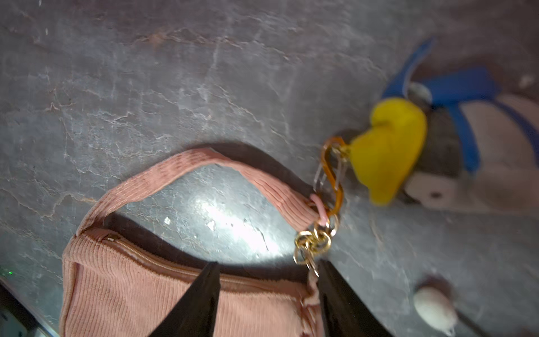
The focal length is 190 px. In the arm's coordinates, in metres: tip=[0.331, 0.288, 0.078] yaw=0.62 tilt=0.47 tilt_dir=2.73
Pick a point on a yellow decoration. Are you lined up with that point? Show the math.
Yellow decoration: pixel (384, 152)
Where the gripper would land: (286, 224)
Gap right in the image ≈ 0.056 m
Gap up in the image ≈ 0.057 m
Image right, in the arm's axes = (cos(yaw), sin(yaw)) = (cos(0.62), sin(0.62)) = (0.814, 0.581)
Image up, in the arm's axes = (-sin(yaw), cos(yaw)) = (-0.581, 0.814)
Move = gap right × image right + gap up × image up = 0.056 × (0.814, 0.581) + 0.057 × (-0.581, 0.814) = (0.012, 0.079) m
Goal = tip + move = (0.331, 0.288) + (0.012, 0.079) = (0.343, 0.367) m
Length of the move = √(0.012² + 0.079²) = 0.080 m
Lined up (within 0.02 m)? 0.080 ≥ 0.02, so no
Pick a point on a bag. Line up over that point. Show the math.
Bag: pixel (124, 287)
Where the gripper would land: (286, 224)
Gap right in the image ≈ -0.158 m
Gap up in the image ≈ -0.068 m
Image right, in the arm's axes = (cos(yaw), sin(yaw)) = (cos(0.62), sin(0.62)) = (0.814, 0.581)
Image up, in the arm's axes = (-sin(yaw), cos(yaw)) = (-0.581, 0.814)
Move = gap right × image right + gap up × image up = -0.158 × (0.814, 0.581) + (-0.068) × (-0.581, 0.814) = (-0.089, -0.147) m
Goal = tip + move = (0.331, 0.288) + (-0.089, -0.147) = (0.242, 0.141) m
Length of the move = √((-0.089)² + (-0.147)²) = 0.172 m
Lined up before the move (within 0.02 m)? 0.172 ≥ 0.02, so no
